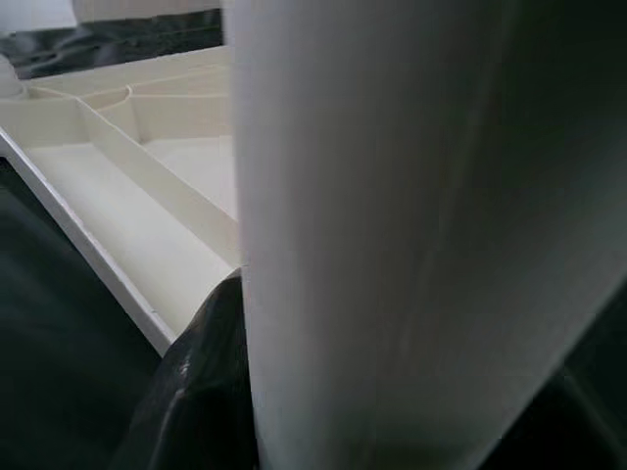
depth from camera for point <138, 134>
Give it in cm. 27.7
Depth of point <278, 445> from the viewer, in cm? 6.0
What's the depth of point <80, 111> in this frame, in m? 0.258
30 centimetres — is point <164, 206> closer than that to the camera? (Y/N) Y
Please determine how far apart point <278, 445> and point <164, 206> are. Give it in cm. 17.0
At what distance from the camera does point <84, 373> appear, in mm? 131
